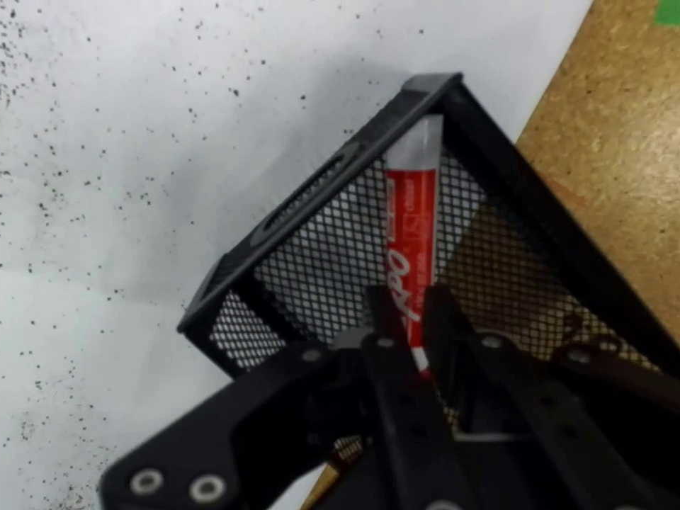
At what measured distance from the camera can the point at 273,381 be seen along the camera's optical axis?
0.109 meters

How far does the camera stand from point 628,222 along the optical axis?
7.74 inches

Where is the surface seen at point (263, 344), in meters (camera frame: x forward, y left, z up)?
(0.201, 0.030, -0.035)

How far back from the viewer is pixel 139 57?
170 mm

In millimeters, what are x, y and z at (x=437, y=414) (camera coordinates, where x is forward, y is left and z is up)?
(94, -17, -29)

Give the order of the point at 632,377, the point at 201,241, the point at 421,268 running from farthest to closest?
the point at 201,241
the point at 421,268
the point at 632,377

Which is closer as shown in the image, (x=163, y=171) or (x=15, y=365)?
(x=163, y=171)

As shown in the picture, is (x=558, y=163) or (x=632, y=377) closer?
(x=632, y=377)

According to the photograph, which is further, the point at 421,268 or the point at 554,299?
the point at 554,299

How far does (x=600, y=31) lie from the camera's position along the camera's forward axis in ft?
0.572

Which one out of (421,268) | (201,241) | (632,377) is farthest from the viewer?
(201,241)

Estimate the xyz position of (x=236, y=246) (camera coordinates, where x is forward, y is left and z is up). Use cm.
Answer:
(19.0, 3.8, 0.3)

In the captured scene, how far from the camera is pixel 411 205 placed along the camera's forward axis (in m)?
0.166

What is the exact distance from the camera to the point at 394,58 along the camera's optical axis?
0.173 m

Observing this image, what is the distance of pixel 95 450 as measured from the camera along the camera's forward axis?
0.222 m

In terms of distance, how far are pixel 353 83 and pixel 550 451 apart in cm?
13.0

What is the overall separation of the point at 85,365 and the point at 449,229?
0.155 metres

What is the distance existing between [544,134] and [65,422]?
222 millimetres

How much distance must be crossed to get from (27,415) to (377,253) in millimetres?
163

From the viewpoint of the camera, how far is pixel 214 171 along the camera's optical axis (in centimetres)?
18.4

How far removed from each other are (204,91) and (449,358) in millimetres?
117

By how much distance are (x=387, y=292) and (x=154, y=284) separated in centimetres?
9.3

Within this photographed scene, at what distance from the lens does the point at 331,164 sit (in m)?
0.168
